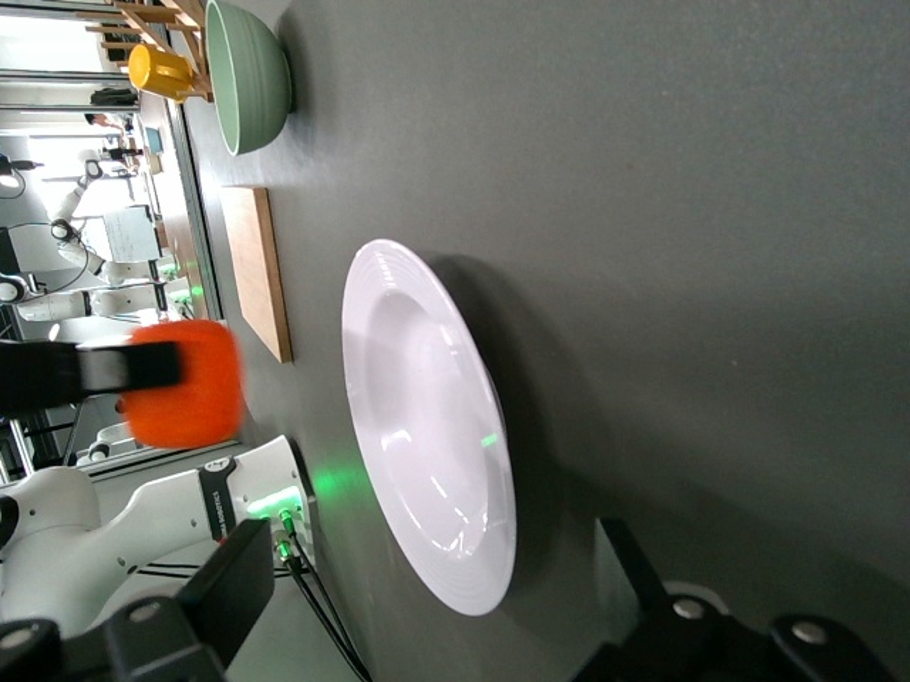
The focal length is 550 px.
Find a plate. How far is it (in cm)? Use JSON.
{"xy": [421, 394], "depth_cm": 36.6}
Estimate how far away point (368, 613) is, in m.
0.661
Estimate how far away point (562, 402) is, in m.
0.247
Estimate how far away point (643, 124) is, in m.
0.179
